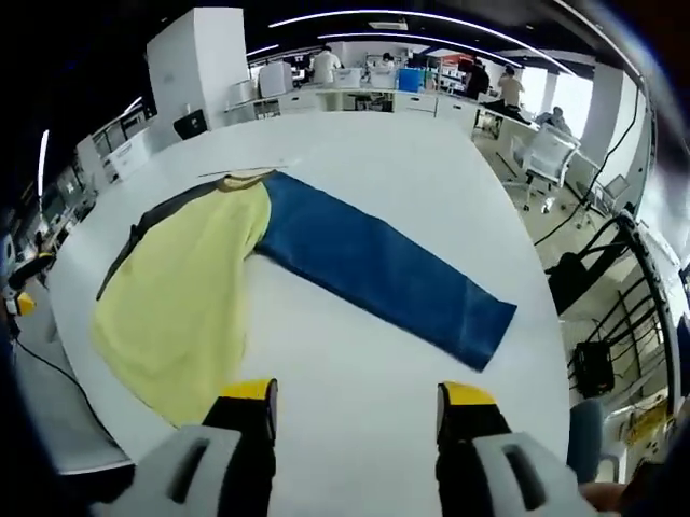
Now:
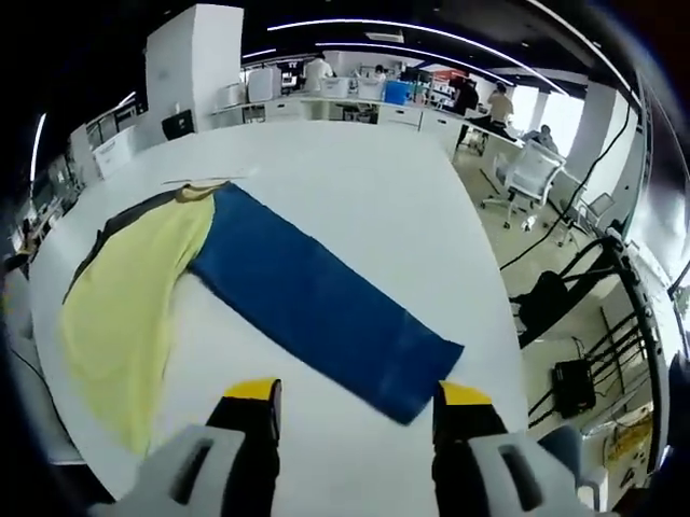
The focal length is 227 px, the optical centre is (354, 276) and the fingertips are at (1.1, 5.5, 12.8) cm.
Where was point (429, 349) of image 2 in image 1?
[489, 309]
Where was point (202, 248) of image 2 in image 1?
[266, 230]
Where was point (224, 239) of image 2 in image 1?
[290, 221]
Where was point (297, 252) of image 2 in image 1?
[364, 231]
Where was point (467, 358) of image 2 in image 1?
[518, 317]
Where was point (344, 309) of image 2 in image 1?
[417, 278]
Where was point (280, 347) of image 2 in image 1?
[371, 314]
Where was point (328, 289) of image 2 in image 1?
[398, 261]
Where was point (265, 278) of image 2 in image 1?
[341, 254]
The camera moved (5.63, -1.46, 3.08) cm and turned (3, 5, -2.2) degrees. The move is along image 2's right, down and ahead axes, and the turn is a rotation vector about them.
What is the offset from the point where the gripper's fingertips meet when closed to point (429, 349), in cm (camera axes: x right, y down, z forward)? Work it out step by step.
Match in image 1: (489, 309)
Lens distortion: too large to triangulate
Depth ≈ 18.7 cm
Right of the camera ≈ 6.7 cm
Down from the camera ≈ 6.5 cm
Offset = (right, down, depth) - fingertips = (6.7, 6.5, 18.7) - (1.1, 5.5, 12.8) = (5.6, 1.0, 5.9) cm
Between the fingers? no
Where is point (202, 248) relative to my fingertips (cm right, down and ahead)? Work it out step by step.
Match in image 1: (266, 230)
Lens distortion: too large to triangulate
Depth ≈ 24.4 cm
Right of the camera ≈ -19.6 cm
Down from the camera ≈ -3.7 cm
Offset = (right, down, depth) - fingertips = (-19.6, -3.7, 24.4) - (1.1, 5.5, 12.8) = (-20.7, -9.2, 11.6) cm
Between the fingers? no
